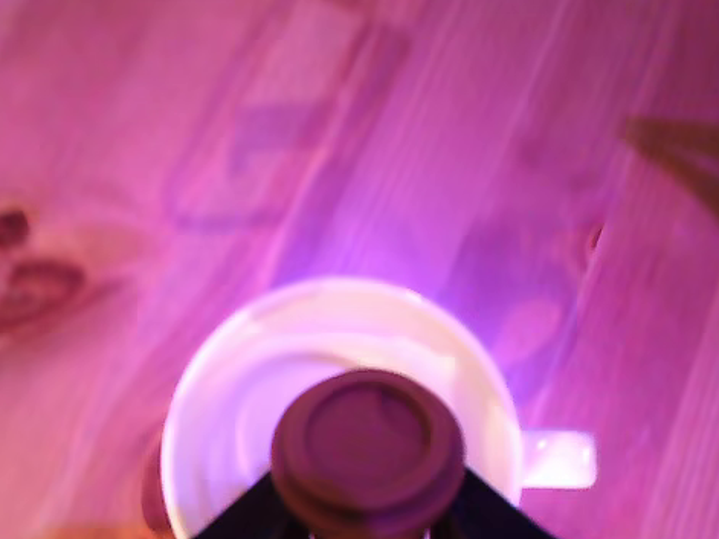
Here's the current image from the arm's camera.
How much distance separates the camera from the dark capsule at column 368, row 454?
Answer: The dark capsule at column 368, row 454 sits about 9.0 cm away.
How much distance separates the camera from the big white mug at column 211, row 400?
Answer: The big white mug at column 211, row 400 sits about 16.1 cm away.
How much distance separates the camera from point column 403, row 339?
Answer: Point column 403, row 339 sits about 16.8 cm away.
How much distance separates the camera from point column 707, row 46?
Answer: Point column 707, row 46 sits about 28.8 cm away.
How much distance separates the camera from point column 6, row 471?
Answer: Point column 6, row 471 sits about 22.0 cm away.
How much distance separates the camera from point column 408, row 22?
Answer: Point column 408, row 22 sits about 27.8 cm away.
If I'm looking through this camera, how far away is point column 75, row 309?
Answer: Approximately 23.6 cm.
